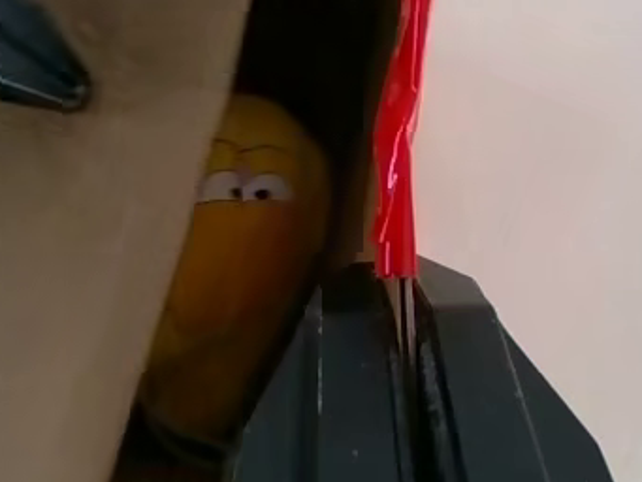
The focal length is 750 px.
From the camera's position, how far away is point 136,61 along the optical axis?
0.429 ft

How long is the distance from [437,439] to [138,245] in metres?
0.07

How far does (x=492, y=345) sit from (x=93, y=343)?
0.230 feet

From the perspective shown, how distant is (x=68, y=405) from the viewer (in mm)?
115

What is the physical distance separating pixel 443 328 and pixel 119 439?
2.47 inches

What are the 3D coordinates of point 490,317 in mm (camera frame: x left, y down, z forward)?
(-16, 7, 73)

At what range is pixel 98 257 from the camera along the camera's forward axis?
4.80 inches

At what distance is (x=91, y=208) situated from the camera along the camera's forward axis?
4.91 inches

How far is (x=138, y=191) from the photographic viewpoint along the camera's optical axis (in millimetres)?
124

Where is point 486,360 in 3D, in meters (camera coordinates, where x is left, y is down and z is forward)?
(-0.015, 0.011, 0.068)

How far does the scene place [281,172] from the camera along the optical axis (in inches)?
5.98

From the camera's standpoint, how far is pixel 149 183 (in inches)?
4.90

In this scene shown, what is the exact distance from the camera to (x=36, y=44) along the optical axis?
12.6 cm

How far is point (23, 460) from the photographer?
0.376 ft

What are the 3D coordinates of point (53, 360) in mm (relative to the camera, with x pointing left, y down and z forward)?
(42, 19, 118)
